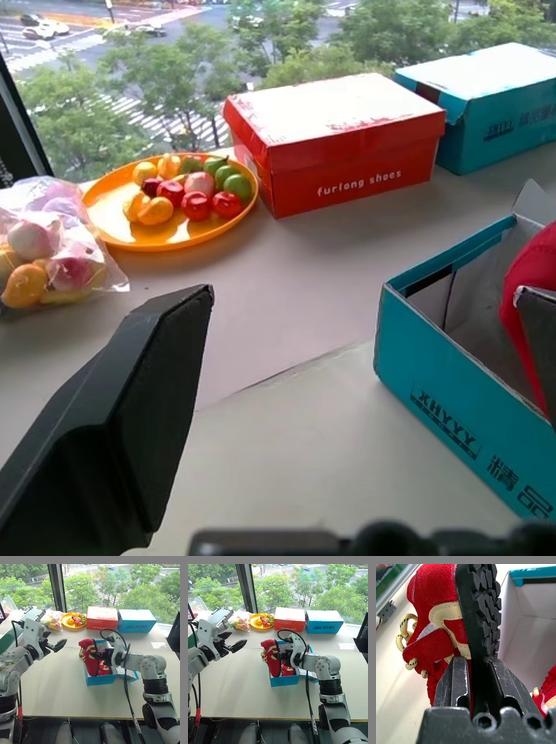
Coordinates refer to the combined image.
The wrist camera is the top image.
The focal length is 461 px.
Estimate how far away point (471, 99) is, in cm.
50.8
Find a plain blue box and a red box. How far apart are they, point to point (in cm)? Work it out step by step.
Plain blue box: pixel (502, 93), depth ≈ 52.5 cm
Red box: pixel (339, 139), depth ≈ 46.4 cm
Gap in the image plane ≈ 20.1 cm
Depth gap = 52.5 - 46.4 = 6.1 cm
Straight-line distance = sqrt(gap in the image plane^2 + depth gap^2) = sqrt(20.1^2 + 6.1^2) = 21.0 cm
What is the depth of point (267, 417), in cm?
31.4
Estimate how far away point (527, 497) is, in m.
0.246
